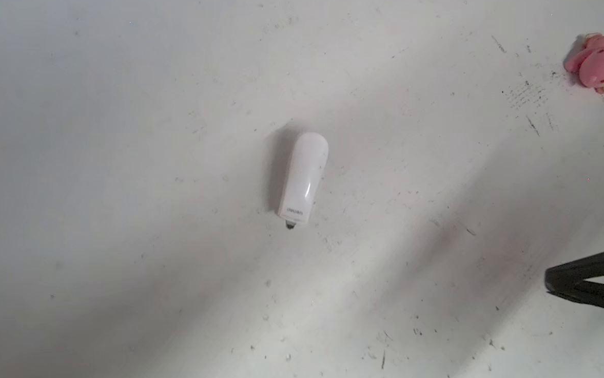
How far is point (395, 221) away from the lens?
271 millimetres

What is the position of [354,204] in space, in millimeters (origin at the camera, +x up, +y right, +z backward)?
(-12, 42, -271)

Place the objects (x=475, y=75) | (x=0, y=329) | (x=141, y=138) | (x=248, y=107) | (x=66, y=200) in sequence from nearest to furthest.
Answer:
(x=0, y=329)
(x=66, y=200)
(x=141, y=138)
(x=248, y=107)
(x=475, y=75)

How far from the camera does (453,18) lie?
13.96 inches

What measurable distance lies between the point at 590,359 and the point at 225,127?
33.3cm

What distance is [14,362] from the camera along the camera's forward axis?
0.21m

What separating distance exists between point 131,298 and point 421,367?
0.666 feet

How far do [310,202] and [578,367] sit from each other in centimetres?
23.9

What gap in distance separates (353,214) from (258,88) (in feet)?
0.41

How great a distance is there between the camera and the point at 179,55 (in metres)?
0.30

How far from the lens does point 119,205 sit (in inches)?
9.75

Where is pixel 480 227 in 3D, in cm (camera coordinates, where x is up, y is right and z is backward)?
(-3.0, 14.8, -27.9)

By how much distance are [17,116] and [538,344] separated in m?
0.41

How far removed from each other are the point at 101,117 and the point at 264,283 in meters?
0.17

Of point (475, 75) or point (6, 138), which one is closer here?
point (6, 138)

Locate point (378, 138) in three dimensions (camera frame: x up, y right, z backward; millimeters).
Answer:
(39, 66, -295)

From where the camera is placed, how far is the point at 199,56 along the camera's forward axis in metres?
0.30

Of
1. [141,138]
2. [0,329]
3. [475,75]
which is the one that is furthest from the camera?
[475,75]

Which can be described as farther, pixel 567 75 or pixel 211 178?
pixel 567 75

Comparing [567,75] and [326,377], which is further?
[567,75]

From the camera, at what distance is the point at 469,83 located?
32.8 centimetres

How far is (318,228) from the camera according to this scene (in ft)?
0.85

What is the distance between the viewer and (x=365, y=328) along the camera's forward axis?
0.24m
